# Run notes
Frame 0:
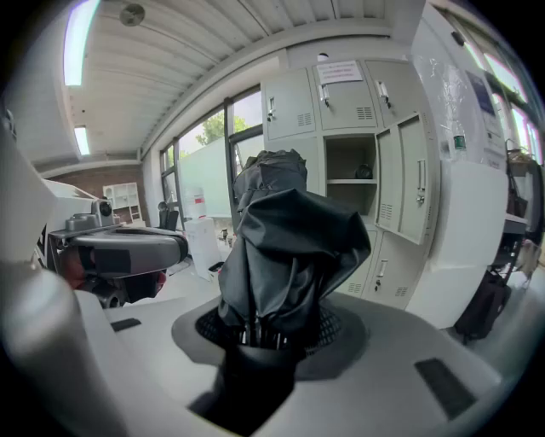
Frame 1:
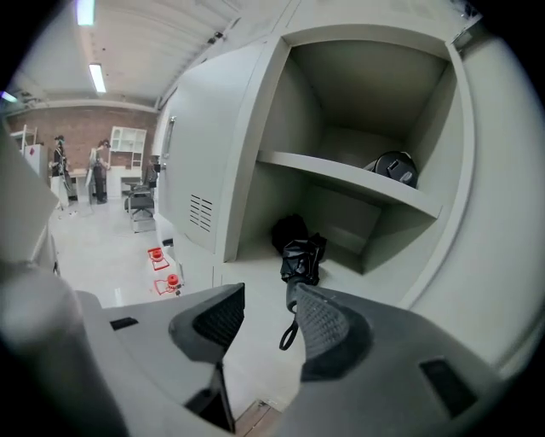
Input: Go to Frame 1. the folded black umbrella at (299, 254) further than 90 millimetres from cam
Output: Yep
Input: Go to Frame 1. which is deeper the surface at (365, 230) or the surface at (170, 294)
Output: The surface at (170, 294)
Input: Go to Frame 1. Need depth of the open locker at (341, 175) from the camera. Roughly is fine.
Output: About 152 millimetres
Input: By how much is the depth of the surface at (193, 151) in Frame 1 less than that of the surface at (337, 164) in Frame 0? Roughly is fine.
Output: 656 millimetres
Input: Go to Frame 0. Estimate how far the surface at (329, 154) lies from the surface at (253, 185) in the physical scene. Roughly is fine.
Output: About 990 millimetres
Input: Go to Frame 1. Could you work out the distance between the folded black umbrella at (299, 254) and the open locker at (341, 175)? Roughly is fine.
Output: About 141 millimetres
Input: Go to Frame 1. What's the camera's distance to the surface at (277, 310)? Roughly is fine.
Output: About 166 millimetres
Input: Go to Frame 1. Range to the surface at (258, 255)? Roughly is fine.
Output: About 278 millimetres
